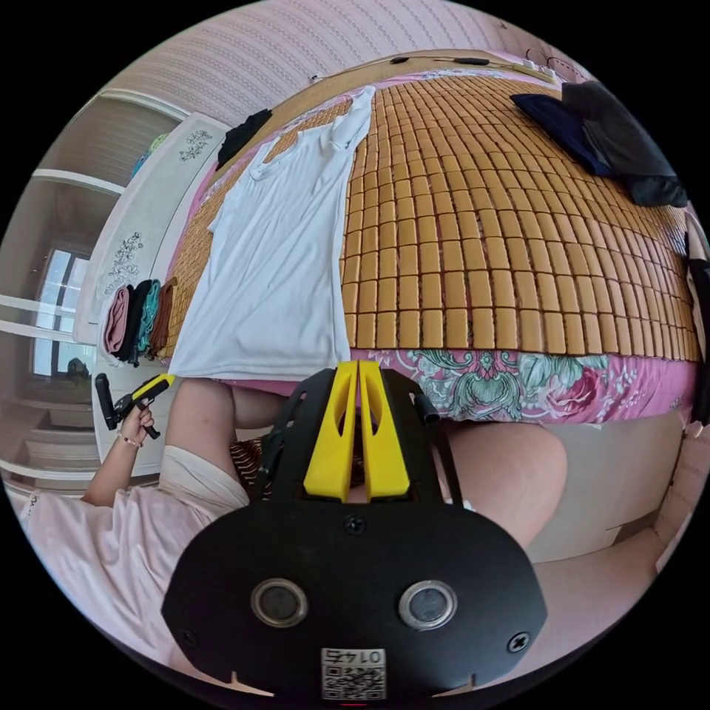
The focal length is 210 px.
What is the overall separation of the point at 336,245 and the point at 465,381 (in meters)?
0.224

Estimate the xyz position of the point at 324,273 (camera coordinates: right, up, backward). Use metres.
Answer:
(-0.042, 0.116, -0.253)

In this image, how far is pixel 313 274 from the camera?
262 mm

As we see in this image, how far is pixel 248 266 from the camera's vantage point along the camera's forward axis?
0.352 meters

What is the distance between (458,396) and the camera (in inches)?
7.77

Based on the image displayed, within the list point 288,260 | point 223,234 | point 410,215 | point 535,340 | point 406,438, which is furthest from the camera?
point 223,234

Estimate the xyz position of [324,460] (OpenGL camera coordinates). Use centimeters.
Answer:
(-1.1, -3.3, -6.6)

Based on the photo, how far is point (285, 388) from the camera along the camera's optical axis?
0.300 metres

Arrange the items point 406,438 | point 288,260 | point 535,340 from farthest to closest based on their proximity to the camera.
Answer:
point 288,260 → point 535,340 → point 406,438

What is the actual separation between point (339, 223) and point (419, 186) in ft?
0.398

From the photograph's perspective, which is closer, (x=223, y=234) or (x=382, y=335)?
(x=382, y=335)

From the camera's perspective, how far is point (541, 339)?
14.8 cm

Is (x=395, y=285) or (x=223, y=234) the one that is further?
(x=223, y=234)

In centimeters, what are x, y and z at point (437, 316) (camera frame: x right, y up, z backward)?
(8.0, 4.6, -19.5)

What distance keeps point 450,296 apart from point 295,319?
0.195 metres

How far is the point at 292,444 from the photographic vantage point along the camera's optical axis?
70mm

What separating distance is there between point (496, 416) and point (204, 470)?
18.88 inches

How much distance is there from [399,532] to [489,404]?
0.186m

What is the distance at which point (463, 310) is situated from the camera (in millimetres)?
183

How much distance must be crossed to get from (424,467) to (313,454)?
1.49 inches

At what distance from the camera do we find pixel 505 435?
6.94 inches

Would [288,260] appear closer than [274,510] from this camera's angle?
No

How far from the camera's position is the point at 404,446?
0.228 ft
